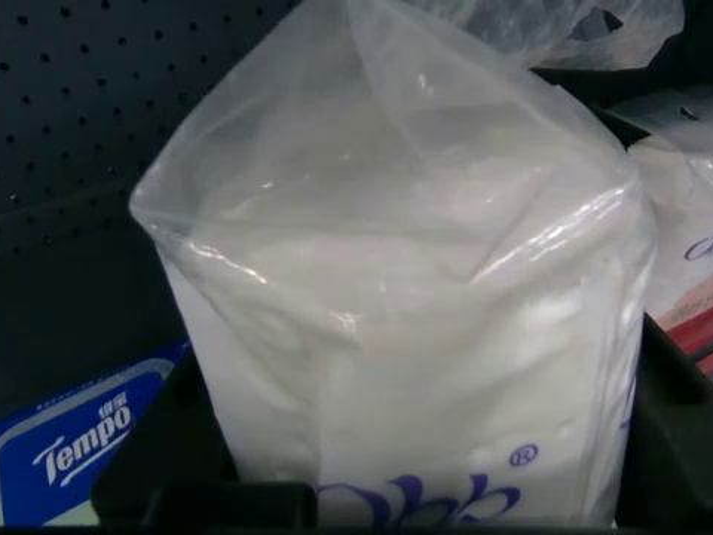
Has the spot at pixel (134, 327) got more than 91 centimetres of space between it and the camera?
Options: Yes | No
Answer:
No
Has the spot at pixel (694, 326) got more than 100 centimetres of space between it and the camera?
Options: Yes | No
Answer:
No
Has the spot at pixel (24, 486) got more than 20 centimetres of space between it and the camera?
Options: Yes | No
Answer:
Yes
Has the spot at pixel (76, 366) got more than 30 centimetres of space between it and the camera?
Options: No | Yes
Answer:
Yes
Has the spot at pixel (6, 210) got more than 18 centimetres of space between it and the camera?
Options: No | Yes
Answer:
Yes
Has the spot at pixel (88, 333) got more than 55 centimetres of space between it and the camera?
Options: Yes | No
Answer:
No
